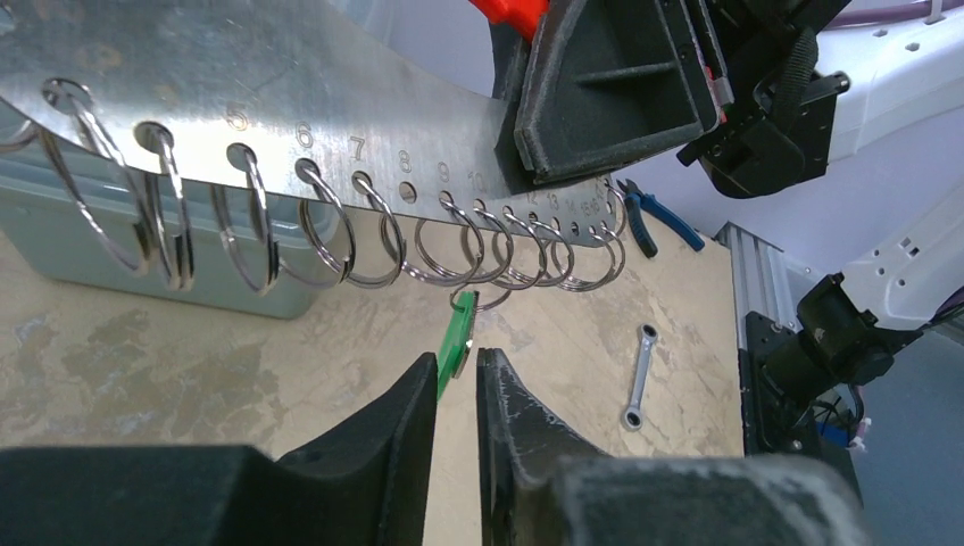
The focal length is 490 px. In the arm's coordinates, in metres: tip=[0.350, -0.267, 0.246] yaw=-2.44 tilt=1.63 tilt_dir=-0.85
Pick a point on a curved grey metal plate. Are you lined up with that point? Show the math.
Curved grey metal plate: pixel (252, 73)
Where the gripper would land if it went straight down: (464, 356)
Gap right in the picture ≈ -0.055 m
Gap up in the picture ≈ -0.014 m (measured parallel to the ground, though from here the point appears above the landing spot)
Picture right, in the arm's axes = (cos(yaw), sin(yaw)) = (cos(-2.44), sin(-2.44)) = (-0.764, -0.645)
Picture up, in the arm's axes = (-sin(yaw), cos(yaw)) = (0.645, -0.764)
Move = gap right × picture right + gap up × picture up = -0.055 × (-0.764, -0.645) + (-0.014) × (0.645, -0.764) = (0.033, 0.046) m
Goal = tip + move = (0.350, -0.267) + (0.033, 0.046) = (0.383, -0.221) m
Length of the move = √(0.033² + 0.046²) = 0.057 m
Lined up (within 0.02 m)? 0.057 ≥ 0.02, so no
